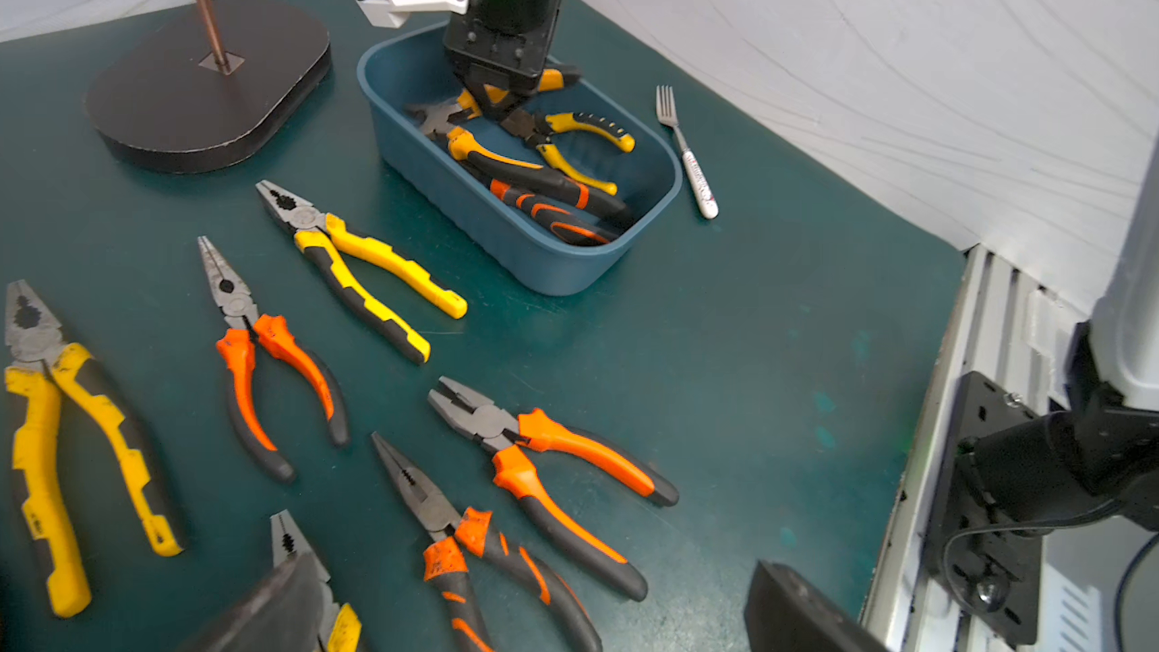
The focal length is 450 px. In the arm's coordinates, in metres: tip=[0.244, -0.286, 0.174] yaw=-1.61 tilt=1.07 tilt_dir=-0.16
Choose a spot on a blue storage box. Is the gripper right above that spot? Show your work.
Blue storage box: pixel (497, 234)
Going straight down, the gripper lands at: (468, 627)
Offset right in the image ≈ 0.000 m
Offset up in the image ≈ 0.221 m
Image right, in the arm's axes = (cos(yaw), sin(yaw)) = (cos(-1.61), sin(-1.61)) = (-0.039, -0.999)
Image up, in the arm's axes = (-sin(yaw), cos(yaw)) = (0.999, -0.039)
Move = offset right × image right + offset up × image up = 0.000 × (-0.039, -0.999) + 0.221 × (0.999, -0.039) = (0.221, -0.009) m
New position = tip + move = (0.244, -0.286) + (0.221, -0.009) = (0.465, -0.295) m
Distance to move = √(0.221² + (-0.009)²) = 0.221 m
Lined up (within 0.02 m)? 0.221 ≥ 0.02, so no
